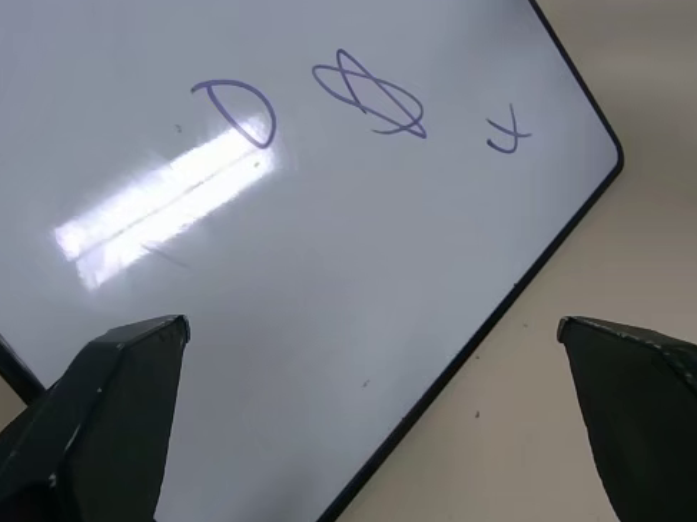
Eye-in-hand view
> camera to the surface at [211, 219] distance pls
Roughly 16.5 centimeters.
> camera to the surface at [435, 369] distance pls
Roughly 19.7 centimeters.
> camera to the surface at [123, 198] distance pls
Roughly 15.2 centimeters.
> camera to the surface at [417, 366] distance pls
Roughly 19.3 centimeters.
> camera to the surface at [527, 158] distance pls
Roughly 25.2 centimeters.
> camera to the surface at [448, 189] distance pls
Roughly 22.1 centimeters.
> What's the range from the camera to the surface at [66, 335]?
Roughly 13.7 centimeters.
